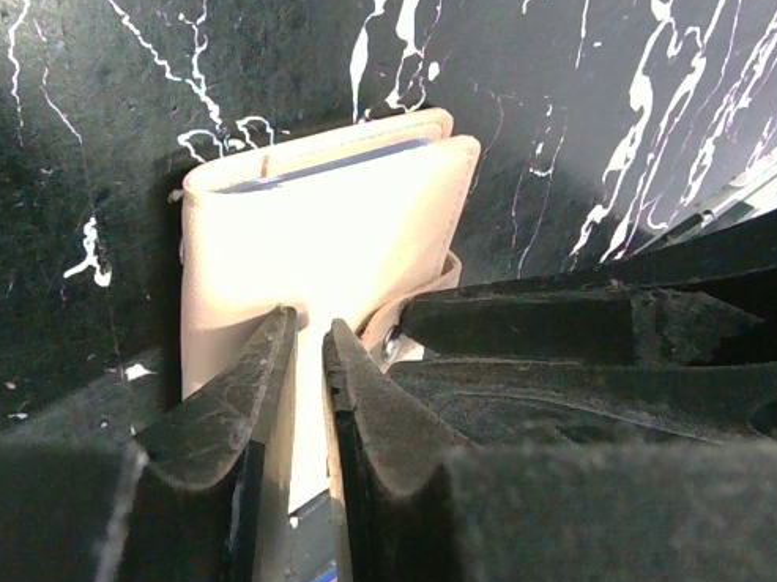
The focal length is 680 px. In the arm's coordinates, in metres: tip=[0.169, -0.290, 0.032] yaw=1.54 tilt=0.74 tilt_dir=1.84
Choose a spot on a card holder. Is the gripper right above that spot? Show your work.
Card holder: pixel (322, 227)
Where the gripper would land: (287, 308)
Gap right in the image ≈ 0.010 m
Gap up in the image ≈ 0.018 m
Image right, in the arm's axes = (cos(yaw), sin(yaw)) = (cos(1.54), sin(1.54)) = (0.031, 1.000)
Image up, in the arm's axes = (-sin(yaw), cos(yaw)) = (-1.000, 0.031)
Move = gap right × image right + gap up × image up = 0.010 × (0.031, 1.000) + 0.018 × (-1.000, 0.031) = (-0.018, 0.011) m
Goal = tip + move = (0.169, -0.290) + (-0.018, 0.011) = (0.151, -0.279) m
Length of the move = √((-0.018)² + 0.011²) = 0.021 m
Lined up (within 0.02 m)? 0.021 ≥ 0.02, so no
